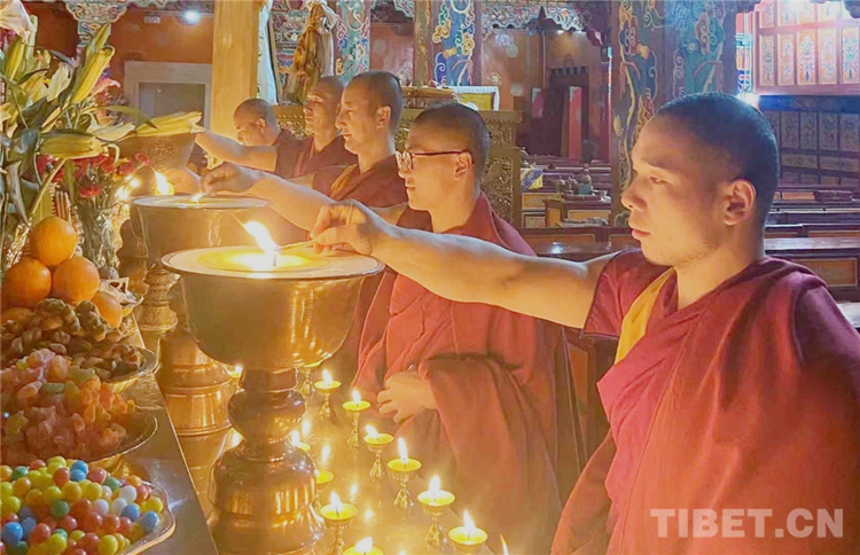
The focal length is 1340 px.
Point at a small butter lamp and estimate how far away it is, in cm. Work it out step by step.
Position in the image: (435, 510)
Endpoints: (435, 548), (436, 476)
Span in pixels = √((436 - 435)² + (548 - 476)²) = 72 px
True span ≈ 13.9 cm
Depth = focal length · true span / span in pixels = 1340 · 13.9 / 72 = 258.7 cm
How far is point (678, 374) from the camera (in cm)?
255.0
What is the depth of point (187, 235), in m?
2.946
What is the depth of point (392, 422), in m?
3.584
